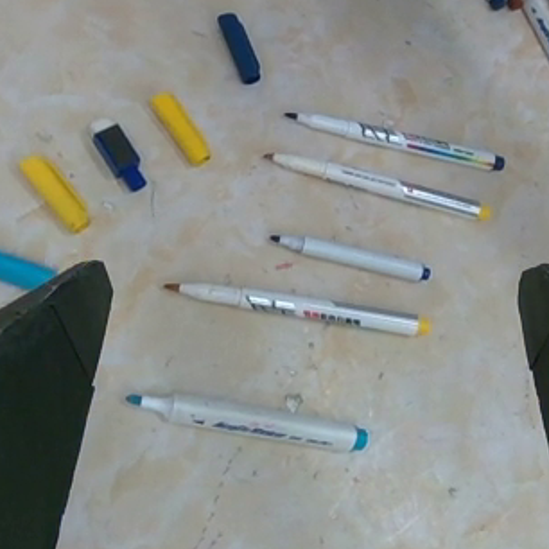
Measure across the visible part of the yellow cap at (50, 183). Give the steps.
Physical size ≈ 4.2 cm
Edges: (29, 157), (85, 226)
Size in pixels = sqrt((85 - 29)^2 + (226 - 157)^2) = 89 px
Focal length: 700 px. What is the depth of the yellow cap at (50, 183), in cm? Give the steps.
Depth = focal length * physical size / size in pixels = 700 * 4.2 / 89 = 33.0 cm
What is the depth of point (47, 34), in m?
0.366
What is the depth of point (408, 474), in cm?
33.6
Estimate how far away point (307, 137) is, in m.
0.392
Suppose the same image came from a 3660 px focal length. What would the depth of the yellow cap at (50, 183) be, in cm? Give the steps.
Depth = focal length * physical size / size in pixels = 3660 * 4.2 / 89 = 172.7 cm
